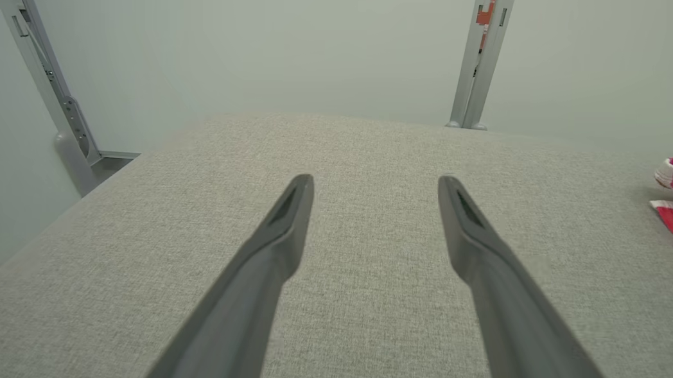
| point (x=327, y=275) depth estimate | 22.6 cm |
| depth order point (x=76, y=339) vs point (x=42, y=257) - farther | point (x=42, y=257) |
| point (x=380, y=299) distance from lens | 21.1 cm |
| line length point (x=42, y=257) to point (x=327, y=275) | 22.1 cm |
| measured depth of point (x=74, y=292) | 22.4 cm |
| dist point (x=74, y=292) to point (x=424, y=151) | 33.0 cm |
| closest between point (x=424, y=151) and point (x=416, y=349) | point (x=416, y=349) |
